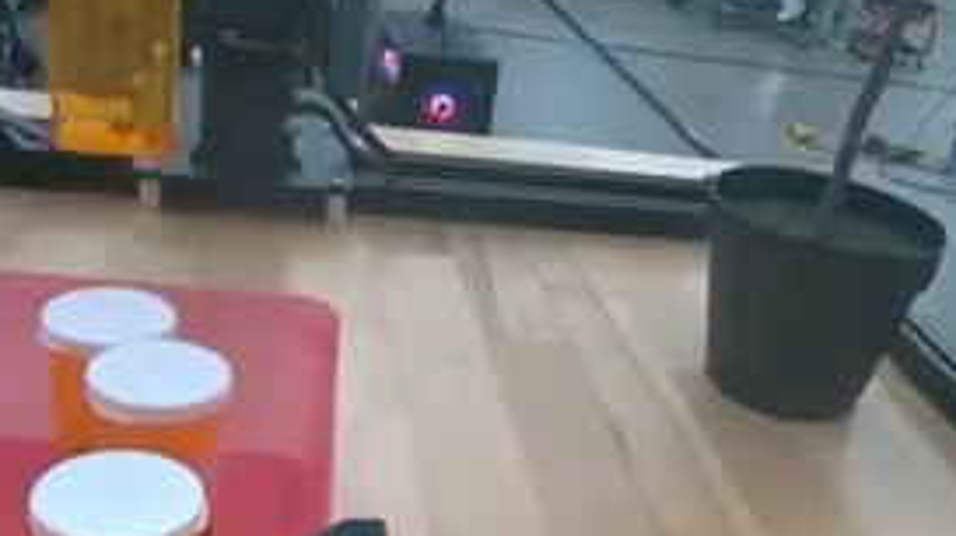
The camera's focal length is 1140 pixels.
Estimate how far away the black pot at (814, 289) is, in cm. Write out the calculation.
Actual size ≈ 10.1 cm
Opposite edges: (709, 294), (919, 294)
Size in the image = 919 - 709 = 210 px
Distance = focal length · actual size / size in the image = 1140 · 10.1 / 210 = 54.8 cm
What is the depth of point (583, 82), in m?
3.702
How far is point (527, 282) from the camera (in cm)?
67.1
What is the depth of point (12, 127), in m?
0.656
